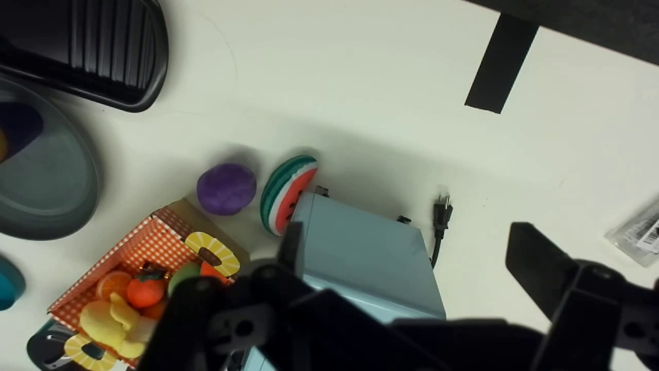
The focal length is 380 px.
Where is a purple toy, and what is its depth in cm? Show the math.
Position in the image: (226, 188)
Edge pixels: (196, 189), (256, 189)
Size in the image = 256 − 196 = 60 px
True size ≈ 8.0 cm
Distance from the camera = focal length × true size / size in the image = 380 × 8.0 / 60 = 50.7 cm
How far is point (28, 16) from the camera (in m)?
0.471
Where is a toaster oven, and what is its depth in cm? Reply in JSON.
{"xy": [365, 247], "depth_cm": 45.2}
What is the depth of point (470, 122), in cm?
50.8
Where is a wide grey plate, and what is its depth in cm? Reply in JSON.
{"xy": [46, 181], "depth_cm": 56.5}
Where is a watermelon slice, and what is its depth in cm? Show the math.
Position in the image: (288, 194)
Edge pixels: (264, 227), (303, 154)
Size in the image = √((303 − 264)² + (227 − 154)²) = 83 px
True size ≈ 11.9 cm
Distance from the camera = focal length × true size / size in the image = 380 × 11.9 / 83 = 54.5 cm
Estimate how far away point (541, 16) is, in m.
0.461
